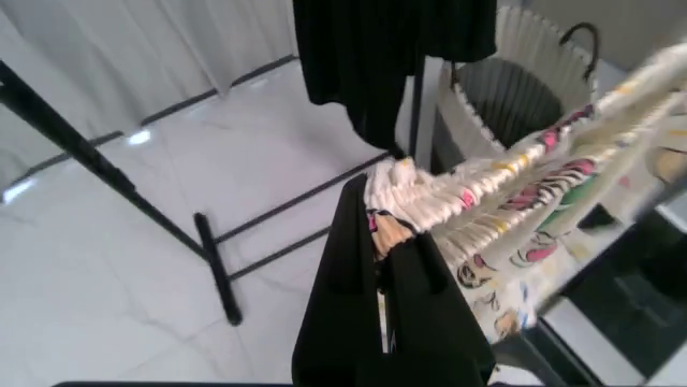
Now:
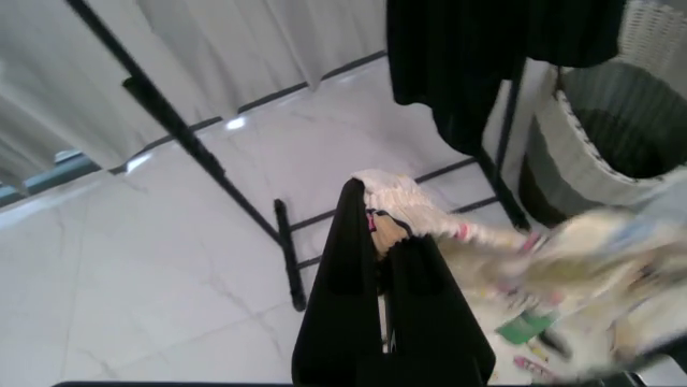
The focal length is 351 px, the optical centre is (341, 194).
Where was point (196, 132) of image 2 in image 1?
[96, 147]
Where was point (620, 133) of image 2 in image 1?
[506, 119]
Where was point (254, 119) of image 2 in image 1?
[161, 132]
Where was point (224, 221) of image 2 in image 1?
[138, 244]
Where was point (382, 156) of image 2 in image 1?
[302, 158]
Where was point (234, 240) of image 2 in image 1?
[152, 262]
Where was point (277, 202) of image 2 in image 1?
[197, 216]
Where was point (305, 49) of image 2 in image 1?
[210, 55]
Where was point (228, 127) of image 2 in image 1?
[130, 142]
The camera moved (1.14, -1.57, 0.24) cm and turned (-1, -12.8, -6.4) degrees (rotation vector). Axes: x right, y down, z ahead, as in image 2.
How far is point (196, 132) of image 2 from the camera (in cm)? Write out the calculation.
In image 1: (96, 147)
Lens distortion: small
With the camera's turn undone = (96, 147) rotated by (1, 12.8, 6.4) degrees = (204, 126)
Shift in x = 204 - 196 = 8 px, too small to triangulate
Depth: about 154.2 cm
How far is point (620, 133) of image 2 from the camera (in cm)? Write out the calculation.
In image 1: (506, 119)
Lens distortion: small
With the camera's turn undone = (506, 119) rotated by (1, 12.8, 6.4) degrees = (625, 127)
Shift in y = 127 - 133 = -6 px, too small to triangulate
Depth: about 99.1 cm
